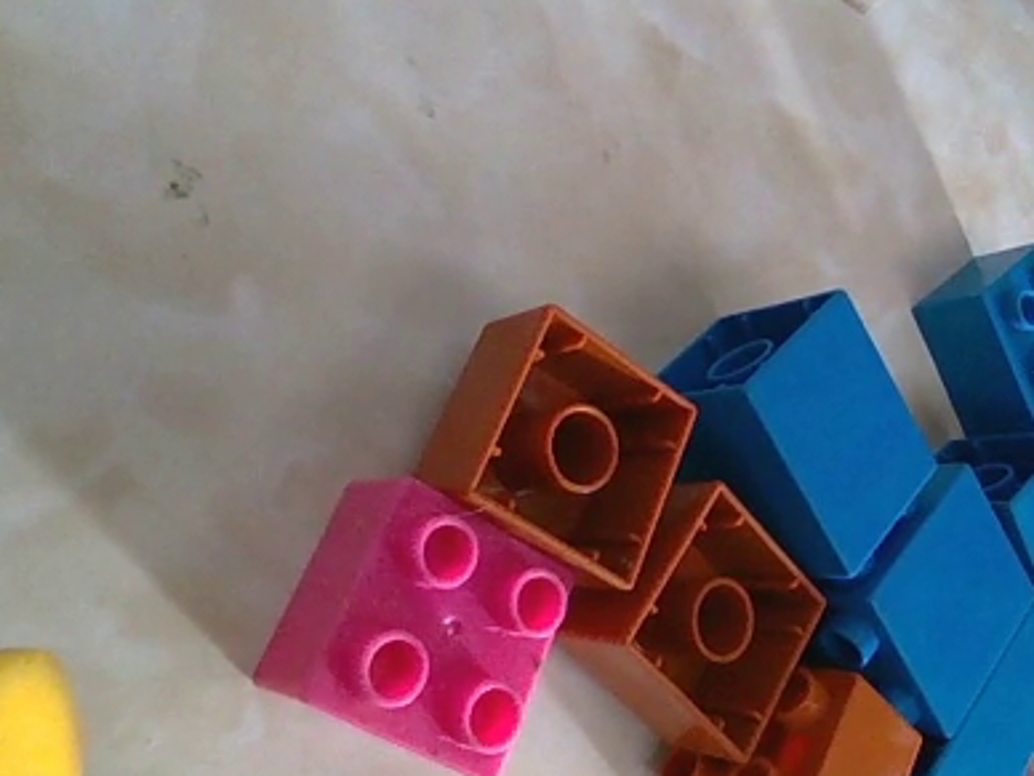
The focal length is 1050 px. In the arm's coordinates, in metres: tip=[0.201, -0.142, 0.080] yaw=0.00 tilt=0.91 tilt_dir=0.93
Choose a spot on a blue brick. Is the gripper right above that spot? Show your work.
Blue brick: pixel (806, 425)
Spot straight below the gripper: (365, 671)
Error right in the picture ≈ 0.070 m
Error up in the picture ≈ 0.036 m
Picture right, in the arm's axes = (cos(yaw), sin(yaw)) = (cos(0.00), sin(0.00)) = (1.000, 0.000)
Picture up, in the arm's axes = (-sin(yaw), cos(yaw)) = (0.000, 1.000)
Move = error right × picture right + error up × picture up = 0.070 × (1.000, 0.000) + 0.036 × (0.000, 1.000) = (0.070, 0.036) m
Target = tip + move = (0.201, -0.142) + (0.070, 0.036) = (0.271, -0.106) m
Length of the move = √(0.070² + 0.036²) = 0.079 m
Lined up (within 0.02 m)? 0.079 ≥ 0.02, so no
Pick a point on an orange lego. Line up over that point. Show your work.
Orange lego: pixel (558, 438)
Spot straight below the gripper: (365, 671)
Error right in the picture ≈ 0.033 m
Error up in the picture ≈ 0.032 m
Picture right, in the arm's axes = (cos(yaw), sin(yaw)) = (cos(0.00), sin(0.00)) = (1.000, 0.000)
Picture up, in the arm's axes = (-sin(yaw), cos(yaw)) = (0.000, 1.000)
Move = error right × picture right + error up × picture up = 0.033 × (1.000, 0.000) + 0.032 × (0.000, 1.000) = (0.033, 0.032) m
Target = tip + move = (0.201, -0.142) + (0.033, 0.032) = (0.234, -0.110) m
Length of the move = √(0.033² + 0.032²) = 0.046 m
Lined up already (within 0.02 m)? 0.046 ≥ 0.02, so no
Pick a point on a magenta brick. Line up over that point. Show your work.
Magenta brick: pixel (414, 633)
Spot straight below the gripper: (365, 671)
Error right in the picture ≈ 0.009 m
Error up in the picture ≈ 0.004 m
Picture right, in the arm's axes = (cos(yaw), sin(yaw)) = (cos(0.00), sin(0.00)) = (1.000, 0.000)
Picture up, in the arm's axes = (-sin(yaw), cos(yaw)) = (0.000, 1.000)
Move = error right × picture right + error up × picture up = 0.009 × (1.000, 0.000) + 0.004 × (0.000, 1.000) = (0.009, 0.004) m
Target = tip + move = (0.201, -0.142) + (0.009, 0.004) = (0.210, -0.138) m
Length of the move = √(0.009² + 0.004²) = 0.010 m
Lined up already (within 0.02 m)? 0.010 < 0.02, so yes
